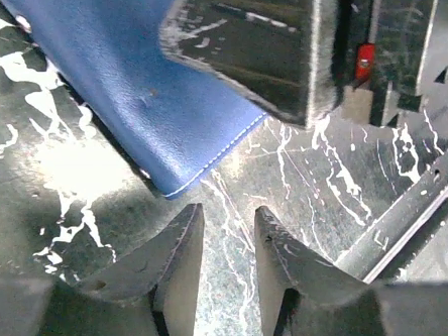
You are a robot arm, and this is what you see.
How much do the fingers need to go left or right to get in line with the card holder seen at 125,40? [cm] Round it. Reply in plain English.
To line the gripper up with the card holder seen at 125,40, it needs to move 4 cm left.

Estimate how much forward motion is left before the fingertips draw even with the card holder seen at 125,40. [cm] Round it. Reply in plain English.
The approach-axis offset between the TCP and the card holder seen at 125,40 is 6 cm.

